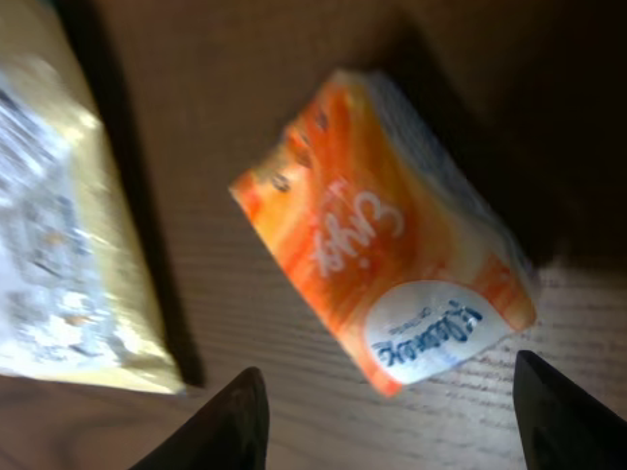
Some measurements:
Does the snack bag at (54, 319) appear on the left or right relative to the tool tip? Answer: left
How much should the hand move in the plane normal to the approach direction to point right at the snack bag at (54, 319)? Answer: 0.123 metres to the left and 0.026 metres down
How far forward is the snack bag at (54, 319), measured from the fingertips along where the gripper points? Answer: about 0.064 metres
